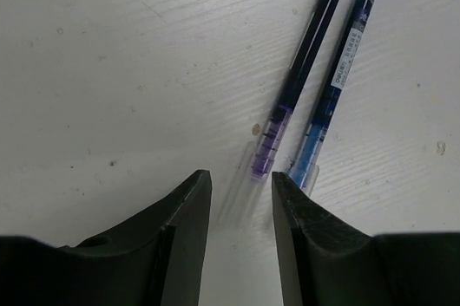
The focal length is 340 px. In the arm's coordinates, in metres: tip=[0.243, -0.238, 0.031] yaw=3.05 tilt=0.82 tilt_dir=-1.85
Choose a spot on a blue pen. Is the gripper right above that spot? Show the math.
Blue pen: at (301, 171)
Where the gripper would land: (233, 170)
Offset right in the image: about 0.033 m
Offset up in the image: about 0.000 m
Image right, in the arm's axes = (cos(yaw), sin(yaw)) = (cos(3.05), sin(3.05)) = (-0.996, 0.091)
Image up, in the arm's axes = (-sin(yaw), cos(yaw)) = (-0.091, -0.996)
Move = offset right * image right + offset up * image up = 0.033 * (-0.996, 0.091) + 0.000 * (-0.091, -0.996) = (-0.033, 0.003) m
New position = tip + move = (0.243, -0.238) + (-0.033, 0.003) = (0.210, -0.235) m
Distance to move = sqrt((-0.033)^2 + 0.003^2) = 0.033 m
Lined up (within 0.02 m)? 0.033 >= 0.02, so no
